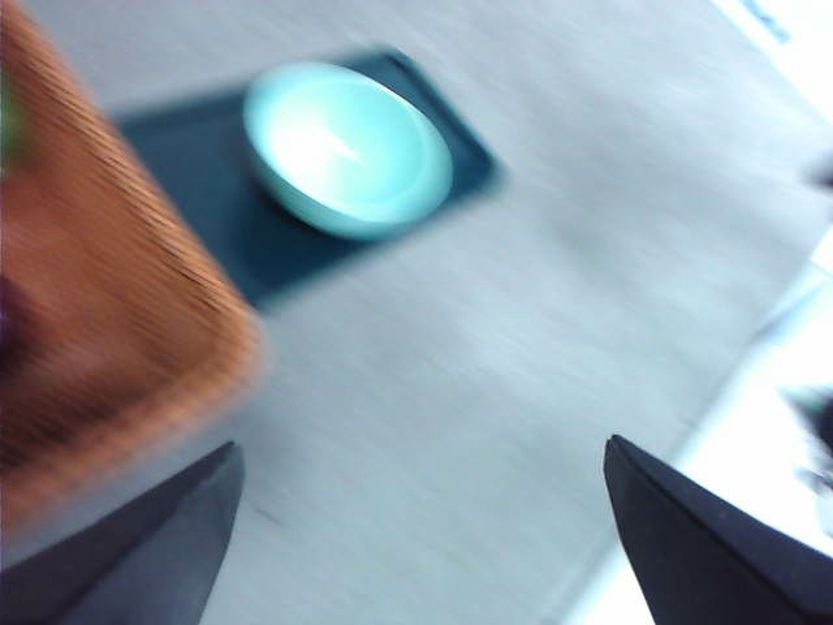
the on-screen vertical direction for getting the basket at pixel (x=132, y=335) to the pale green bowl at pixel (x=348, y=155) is up
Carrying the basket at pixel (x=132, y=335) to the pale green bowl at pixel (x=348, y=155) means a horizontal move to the right in the frame.
